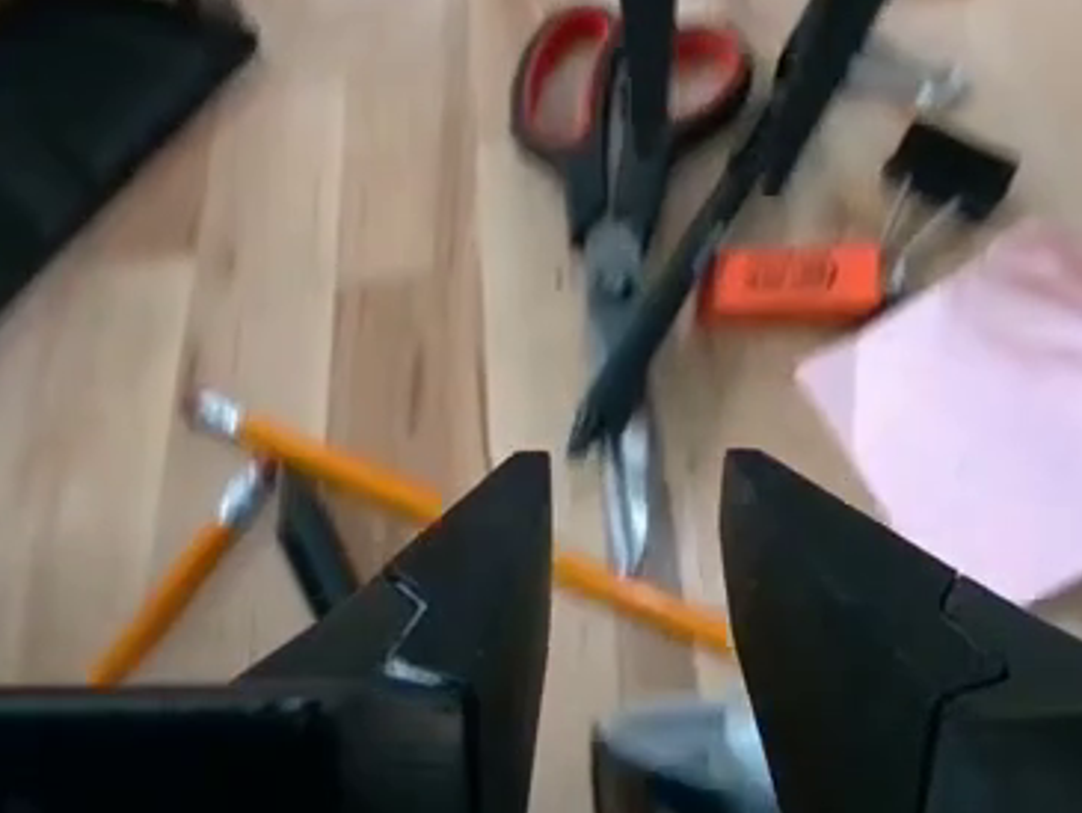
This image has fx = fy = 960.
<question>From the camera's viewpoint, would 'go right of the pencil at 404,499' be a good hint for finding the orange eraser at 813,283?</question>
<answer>yes</answer>
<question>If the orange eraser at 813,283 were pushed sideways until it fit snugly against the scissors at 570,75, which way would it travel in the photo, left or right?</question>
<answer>left</answer>
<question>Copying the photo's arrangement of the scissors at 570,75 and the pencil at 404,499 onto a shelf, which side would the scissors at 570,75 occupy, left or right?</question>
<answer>right</answer>
